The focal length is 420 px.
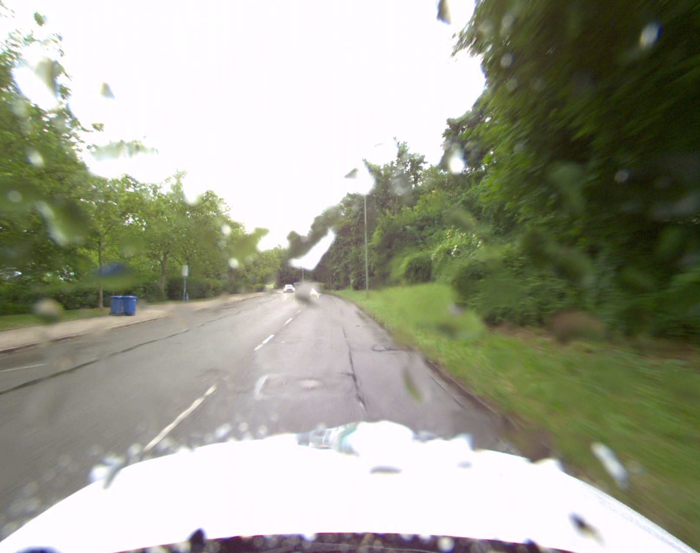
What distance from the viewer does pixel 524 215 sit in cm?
784

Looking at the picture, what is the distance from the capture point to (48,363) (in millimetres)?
8688

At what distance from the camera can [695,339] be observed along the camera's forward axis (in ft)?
19.6

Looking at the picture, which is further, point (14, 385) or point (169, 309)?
point (169, 309)

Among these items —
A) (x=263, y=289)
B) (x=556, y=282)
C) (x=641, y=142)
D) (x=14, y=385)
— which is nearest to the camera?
(x=641, y=142)

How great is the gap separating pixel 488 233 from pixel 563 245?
51.6 ft

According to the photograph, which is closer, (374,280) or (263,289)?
(374,280)

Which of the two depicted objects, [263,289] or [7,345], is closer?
[7,345]

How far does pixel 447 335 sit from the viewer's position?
919 cm

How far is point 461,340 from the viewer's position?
7977mm

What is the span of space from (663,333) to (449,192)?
43298 mm

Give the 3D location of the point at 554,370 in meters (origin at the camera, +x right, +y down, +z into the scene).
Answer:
(2.44, 1.12, 5.18)

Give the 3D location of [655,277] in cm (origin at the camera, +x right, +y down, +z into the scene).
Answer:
(480, 1, 690)

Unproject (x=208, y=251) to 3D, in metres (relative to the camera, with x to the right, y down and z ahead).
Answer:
(-16.03, -2.82, 46.37)

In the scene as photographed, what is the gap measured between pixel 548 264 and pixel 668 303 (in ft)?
14.6

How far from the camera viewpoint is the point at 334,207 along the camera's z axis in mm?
68415

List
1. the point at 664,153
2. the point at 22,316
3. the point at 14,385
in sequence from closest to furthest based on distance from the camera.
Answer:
the point at 664,153, the point at 14,385, the point at 22,316

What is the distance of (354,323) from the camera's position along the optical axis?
16113 millimetres

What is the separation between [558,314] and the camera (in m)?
8.53

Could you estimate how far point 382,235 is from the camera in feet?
134

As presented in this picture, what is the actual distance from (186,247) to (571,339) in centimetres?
3903

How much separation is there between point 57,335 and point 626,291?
16146 millimetres

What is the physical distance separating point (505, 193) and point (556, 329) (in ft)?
9.17
